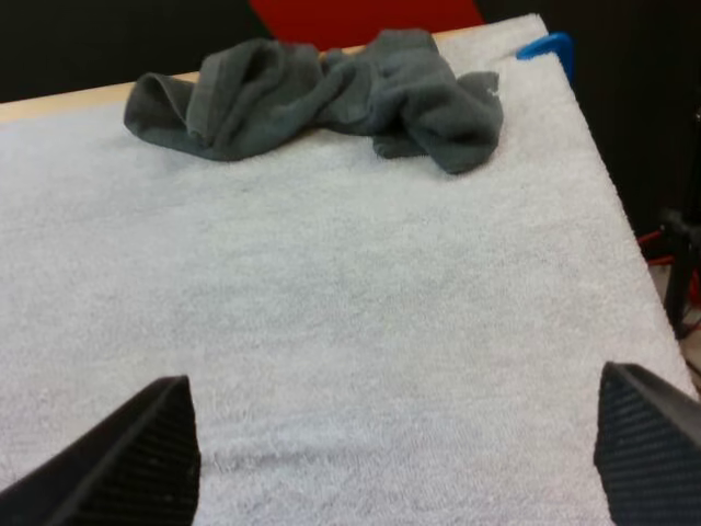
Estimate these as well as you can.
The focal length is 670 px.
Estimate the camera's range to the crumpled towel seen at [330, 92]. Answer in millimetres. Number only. 618
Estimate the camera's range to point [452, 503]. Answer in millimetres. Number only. 360
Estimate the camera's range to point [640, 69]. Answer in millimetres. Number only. 1027
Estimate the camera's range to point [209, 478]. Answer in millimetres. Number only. 395
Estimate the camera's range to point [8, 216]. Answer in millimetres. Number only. 622
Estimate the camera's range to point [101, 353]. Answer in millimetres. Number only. 480
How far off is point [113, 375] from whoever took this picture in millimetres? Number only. 463
